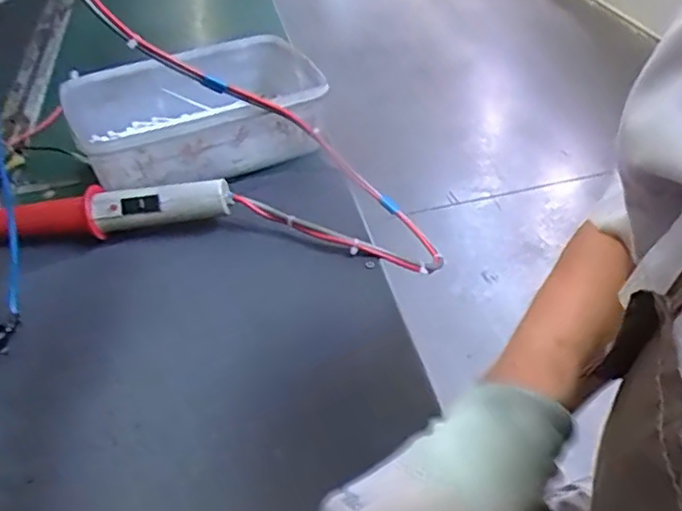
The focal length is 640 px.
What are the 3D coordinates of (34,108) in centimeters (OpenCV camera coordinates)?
(-37.8, -18.2, 79.8)

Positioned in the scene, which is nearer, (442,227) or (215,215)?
(215,215)

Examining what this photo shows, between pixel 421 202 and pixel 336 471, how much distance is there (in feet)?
4.622

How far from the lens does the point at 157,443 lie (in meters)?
0.379

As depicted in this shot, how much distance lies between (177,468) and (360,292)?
0.176m

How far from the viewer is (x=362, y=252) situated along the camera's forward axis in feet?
1.606

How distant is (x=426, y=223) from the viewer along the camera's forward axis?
1.622 metres

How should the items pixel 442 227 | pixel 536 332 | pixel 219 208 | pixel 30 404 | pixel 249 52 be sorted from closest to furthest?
pixel 536 332 < pixel 30 404 < pixel 219 208 < pixel 249 52 < pixel 442 227

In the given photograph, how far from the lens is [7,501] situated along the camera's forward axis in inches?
14.06

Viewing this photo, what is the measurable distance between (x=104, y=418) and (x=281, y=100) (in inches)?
11.47

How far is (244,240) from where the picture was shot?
0.519 meters

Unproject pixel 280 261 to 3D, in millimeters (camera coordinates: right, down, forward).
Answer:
(-48, 5, 505)

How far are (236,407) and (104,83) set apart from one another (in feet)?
1.288

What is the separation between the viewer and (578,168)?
79.71 inches

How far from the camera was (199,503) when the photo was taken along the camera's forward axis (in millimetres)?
347

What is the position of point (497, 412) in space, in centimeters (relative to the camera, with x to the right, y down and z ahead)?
(6.4, 6.4, 25.8)

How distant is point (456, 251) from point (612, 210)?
3.911ft

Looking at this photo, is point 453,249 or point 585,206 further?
point 585,206

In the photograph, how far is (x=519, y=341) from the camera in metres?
0.312

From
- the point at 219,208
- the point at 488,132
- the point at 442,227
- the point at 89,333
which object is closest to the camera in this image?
the point at 89,333

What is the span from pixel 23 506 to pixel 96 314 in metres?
0.145

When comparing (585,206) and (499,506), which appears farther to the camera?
(585,206)

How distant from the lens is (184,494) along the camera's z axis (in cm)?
35.3
